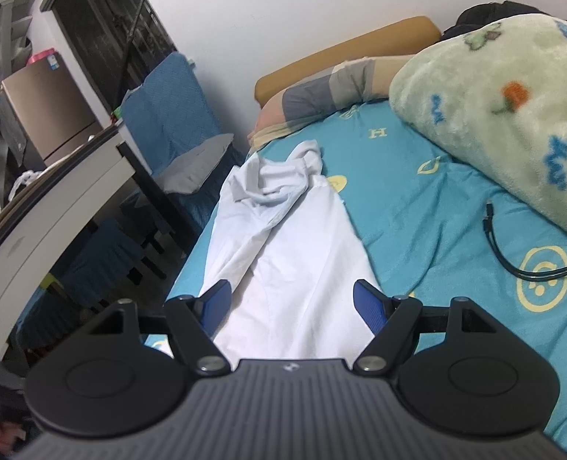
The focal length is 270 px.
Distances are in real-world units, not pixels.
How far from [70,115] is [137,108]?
0.684 metres

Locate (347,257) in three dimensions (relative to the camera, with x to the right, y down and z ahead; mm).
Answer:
(74, 32, 313)

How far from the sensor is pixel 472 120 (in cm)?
28.8

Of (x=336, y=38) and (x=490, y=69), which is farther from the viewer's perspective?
(x=336, y=38)

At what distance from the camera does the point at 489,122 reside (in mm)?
261

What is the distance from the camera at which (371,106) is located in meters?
0.703

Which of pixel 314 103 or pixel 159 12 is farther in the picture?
pixel 159 12

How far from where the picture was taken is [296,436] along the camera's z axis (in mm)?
38

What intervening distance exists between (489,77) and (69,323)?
7.023 ft

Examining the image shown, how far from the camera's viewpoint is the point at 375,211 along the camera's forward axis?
1.248 feet

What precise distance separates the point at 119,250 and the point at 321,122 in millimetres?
1040

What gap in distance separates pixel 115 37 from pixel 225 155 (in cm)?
124.2

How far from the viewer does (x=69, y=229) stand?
0.615 metres

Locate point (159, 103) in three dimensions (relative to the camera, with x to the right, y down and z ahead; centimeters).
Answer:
(-65.2, -64.8, 121.1)

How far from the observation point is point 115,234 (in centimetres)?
112.1

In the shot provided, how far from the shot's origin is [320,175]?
1.671 feet

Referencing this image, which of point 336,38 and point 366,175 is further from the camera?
point 336,38
